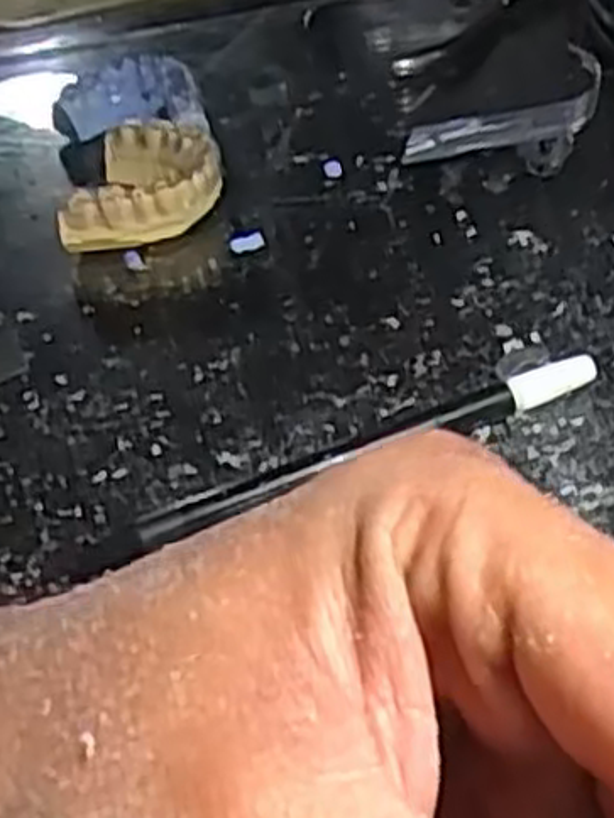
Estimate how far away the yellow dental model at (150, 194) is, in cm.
37.6
